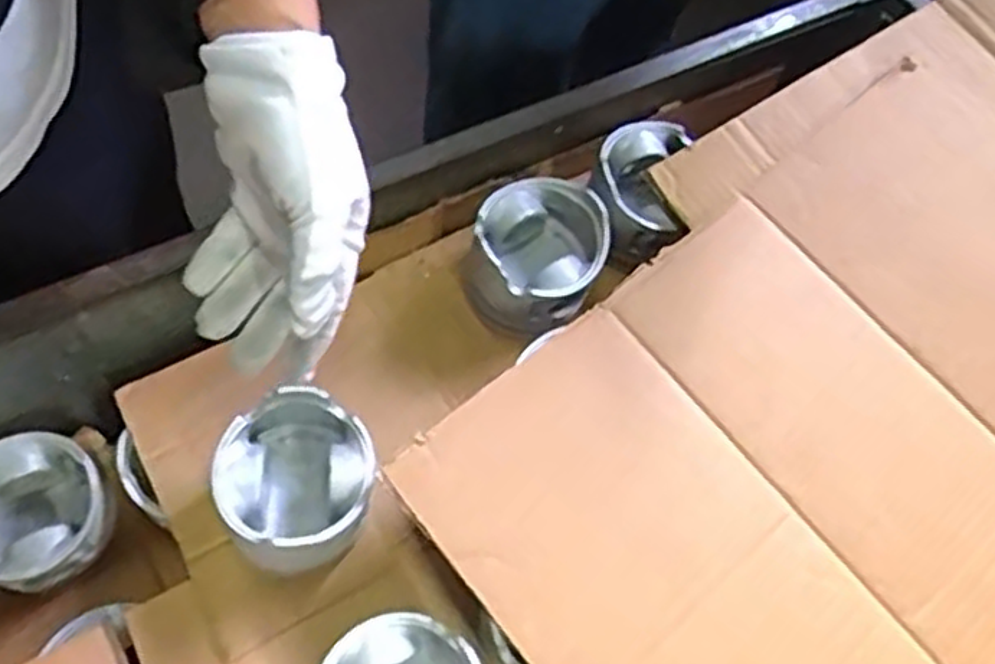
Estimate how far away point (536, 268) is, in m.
0.62
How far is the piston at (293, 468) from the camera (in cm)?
56.9
